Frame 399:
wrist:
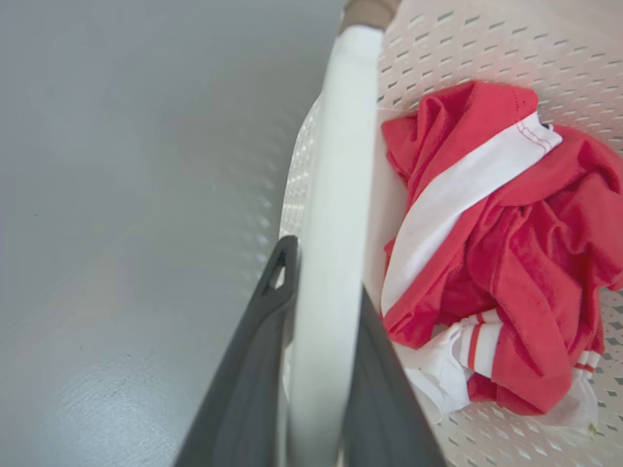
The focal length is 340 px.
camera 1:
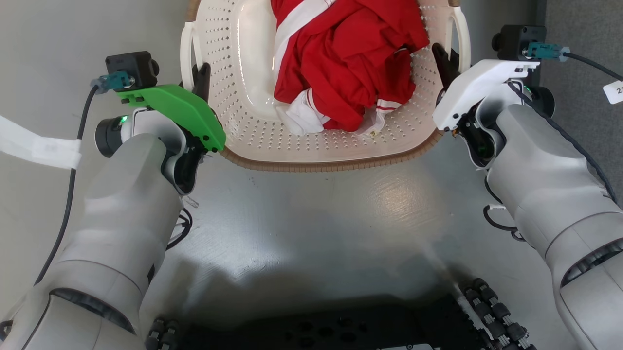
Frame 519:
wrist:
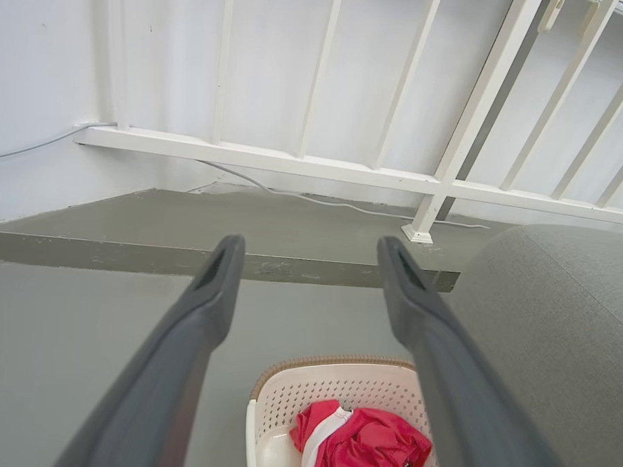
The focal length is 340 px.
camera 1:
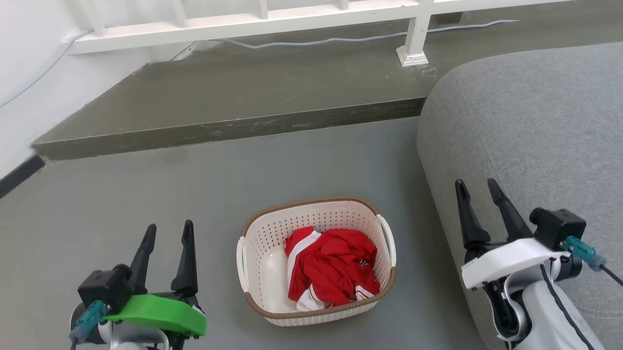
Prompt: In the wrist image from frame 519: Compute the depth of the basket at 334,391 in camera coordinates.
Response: Approximately 19.6 inches.

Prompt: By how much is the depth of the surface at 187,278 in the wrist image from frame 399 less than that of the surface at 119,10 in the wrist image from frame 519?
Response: 14.2 inches.

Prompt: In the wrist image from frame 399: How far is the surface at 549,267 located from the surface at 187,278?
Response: Approximately 7.6 inches.

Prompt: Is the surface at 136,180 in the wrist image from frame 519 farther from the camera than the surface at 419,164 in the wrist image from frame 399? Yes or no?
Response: Yes.

